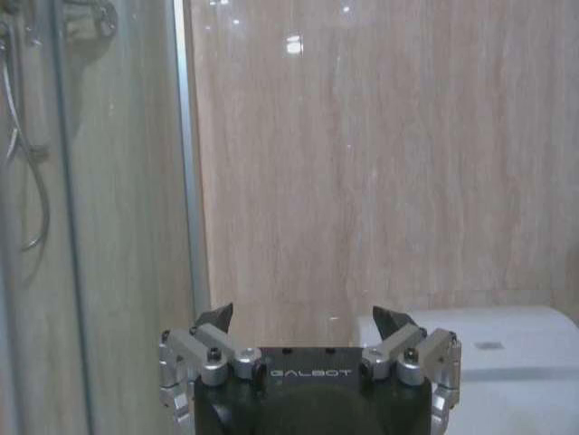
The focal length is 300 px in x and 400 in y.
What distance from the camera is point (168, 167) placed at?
0.746 metres

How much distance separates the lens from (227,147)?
80.7 centimetres

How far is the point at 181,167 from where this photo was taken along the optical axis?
0.754 meters

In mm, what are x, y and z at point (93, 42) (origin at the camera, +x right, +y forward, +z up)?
(-510, 757, 348)

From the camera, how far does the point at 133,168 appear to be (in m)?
0.763

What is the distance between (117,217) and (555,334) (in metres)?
0.979

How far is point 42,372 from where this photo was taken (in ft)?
2.788

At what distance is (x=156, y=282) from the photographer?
0.772 m

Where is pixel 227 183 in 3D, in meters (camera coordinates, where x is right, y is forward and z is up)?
(-0.176, 0.809, 0.080)

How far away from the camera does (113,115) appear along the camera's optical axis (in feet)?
2.505

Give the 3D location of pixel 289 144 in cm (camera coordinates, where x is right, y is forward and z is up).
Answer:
(-0.8, 77.4, 15.3)

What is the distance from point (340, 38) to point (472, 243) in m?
0.514

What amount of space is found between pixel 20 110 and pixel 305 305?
864 mm

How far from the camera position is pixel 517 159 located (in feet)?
2.373

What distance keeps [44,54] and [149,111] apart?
0.320 m

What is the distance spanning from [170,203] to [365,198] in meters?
0.495

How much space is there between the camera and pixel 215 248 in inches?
32.20

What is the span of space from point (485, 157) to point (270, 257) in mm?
574
